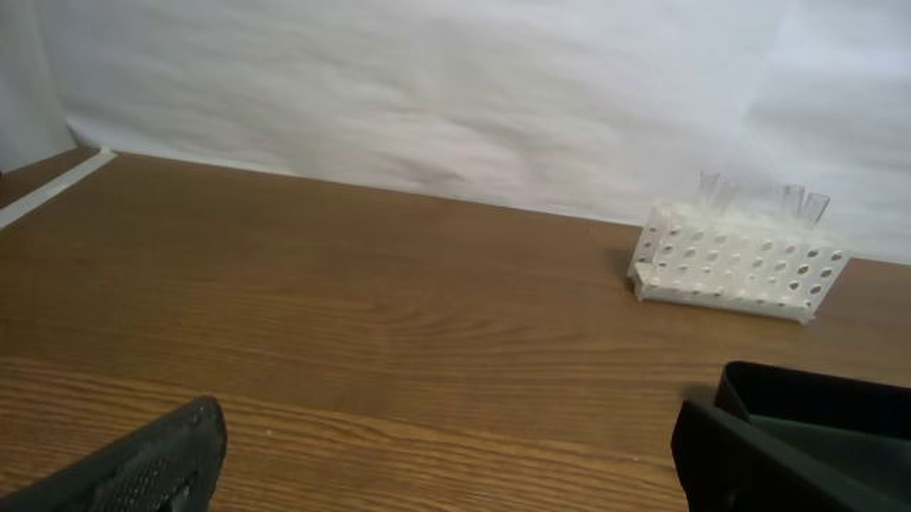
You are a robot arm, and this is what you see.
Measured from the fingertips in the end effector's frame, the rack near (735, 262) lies 10.5 inches right, 4.9 inches down and 12.9 inches forward.
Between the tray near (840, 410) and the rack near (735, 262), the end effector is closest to the tray.
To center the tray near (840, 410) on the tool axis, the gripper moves 11.1 inches right and 6.8 inches down.
